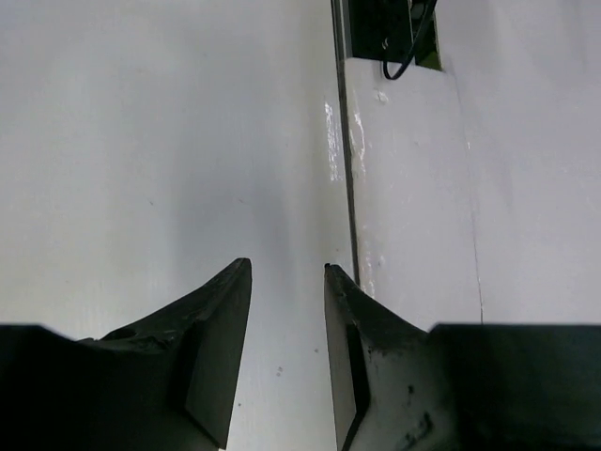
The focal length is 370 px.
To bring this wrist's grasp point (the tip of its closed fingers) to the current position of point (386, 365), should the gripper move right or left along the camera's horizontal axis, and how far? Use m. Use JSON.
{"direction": "right", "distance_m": 0.016}

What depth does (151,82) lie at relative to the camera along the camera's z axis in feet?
1.111

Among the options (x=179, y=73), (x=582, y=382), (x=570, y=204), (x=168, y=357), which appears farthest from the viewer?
(x=570, y=204)

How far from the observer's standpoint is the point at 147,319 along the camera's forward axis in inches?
3.33

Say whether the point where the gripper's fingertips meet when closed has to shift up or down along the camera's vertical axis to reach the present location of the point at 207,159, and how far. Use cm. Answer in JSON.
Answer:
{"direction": "up", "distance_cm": 8.2}

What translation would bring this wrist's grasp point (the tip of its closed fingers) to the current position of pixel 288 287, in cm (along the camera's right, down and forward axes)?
(-0.5, 4.0, 20.7)

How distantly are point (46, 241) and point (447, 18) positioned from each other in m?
0.490

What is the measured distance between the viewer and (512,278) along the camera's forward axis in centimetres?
43.2

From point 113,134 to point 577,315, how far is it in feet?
1.840

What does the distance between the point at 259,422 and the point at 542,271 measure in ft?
1.221

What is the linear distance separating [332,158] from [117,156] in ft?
0.668

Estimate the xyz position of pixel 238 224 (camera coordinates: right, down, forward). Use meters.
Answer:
(-0.059, -0.004, 0.349)

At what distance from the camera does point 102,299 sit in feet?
1.019

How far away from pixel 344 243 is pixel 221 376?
28.4 cm

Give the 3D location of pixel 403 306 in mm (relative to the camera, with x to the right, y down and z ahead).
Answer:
(107, 81, 384)

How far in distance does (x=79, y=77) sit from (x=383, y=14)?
315 millimetres

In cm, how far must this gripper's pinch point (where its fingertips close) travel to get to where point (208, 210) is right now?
21.1

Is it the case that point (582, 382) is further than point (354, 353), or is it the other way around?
point (354, 353)

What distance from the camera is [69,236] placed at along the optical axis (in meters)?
0.308

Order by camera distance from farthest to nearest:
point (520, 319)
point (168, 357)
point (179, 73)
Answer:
point (520, 319), point (179, 73), point (168, 357)

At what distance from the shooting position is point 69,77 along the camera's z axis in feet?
1.048

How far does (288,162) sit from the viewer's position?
36.9cm

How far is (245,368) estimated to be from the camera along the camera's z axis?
33.8 centimetres

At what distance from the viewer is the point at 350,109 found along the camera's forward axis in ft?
1.269

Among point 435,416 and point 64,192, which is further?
point 64,192

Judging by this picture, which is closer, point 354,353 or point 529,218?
point 354,353

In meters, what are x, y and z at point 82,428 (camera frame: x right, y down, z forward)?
(-0.027, 0.024, 0.044)
